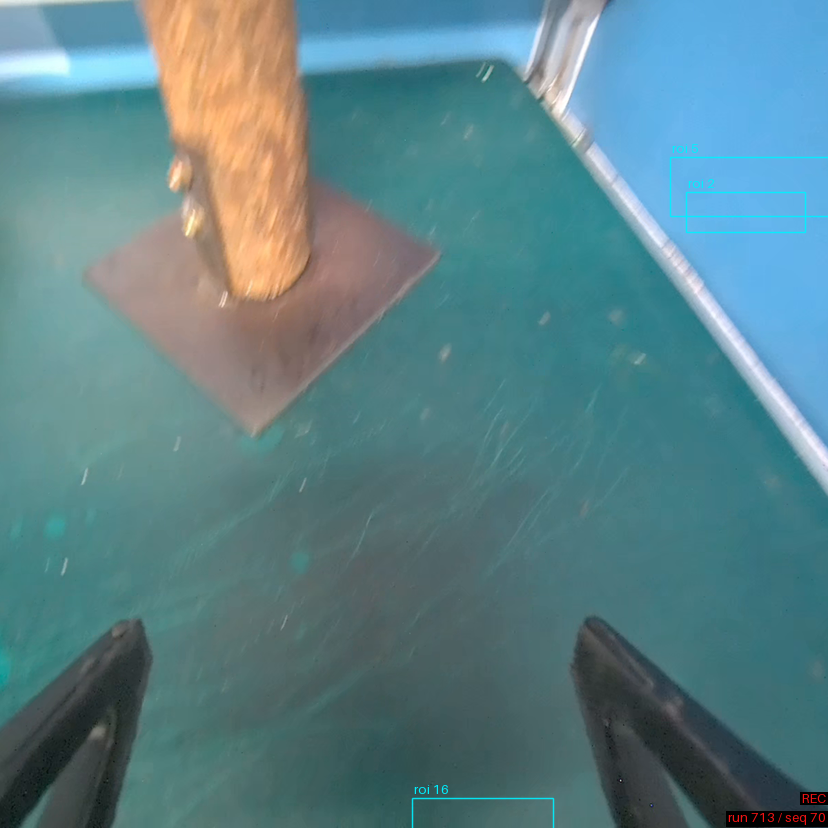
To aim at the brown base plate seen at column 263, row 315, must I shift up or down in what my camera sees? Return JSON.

{"value": "up"}

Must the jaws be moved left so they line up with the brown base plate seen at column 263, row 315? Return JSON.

{"value": true}

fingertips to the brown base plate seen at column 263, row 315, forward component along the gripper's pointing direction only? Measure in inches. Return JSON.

{"value_in": 7.1}

